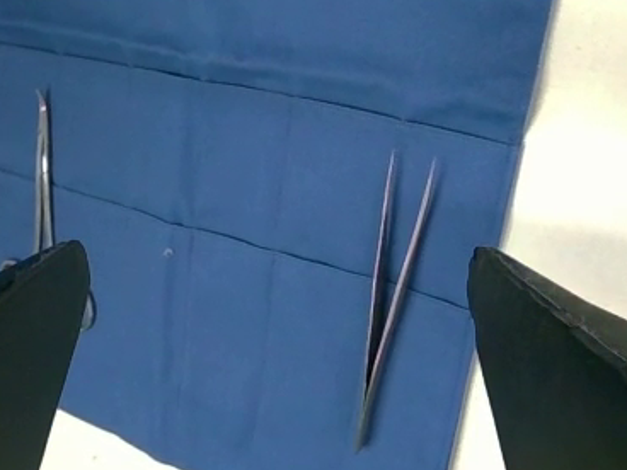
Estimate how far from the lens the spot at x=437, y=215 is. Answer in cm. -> 25.5
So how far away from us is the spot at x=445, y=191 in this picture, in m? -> 0.251
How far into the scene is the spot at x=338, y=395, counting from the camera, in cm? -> 29.8
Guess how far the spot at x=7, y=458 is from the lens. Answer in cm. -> 11.3
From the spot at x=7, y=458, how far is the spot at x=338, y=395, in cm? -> 19.7
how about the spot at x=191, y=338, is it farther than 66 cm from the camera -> No.
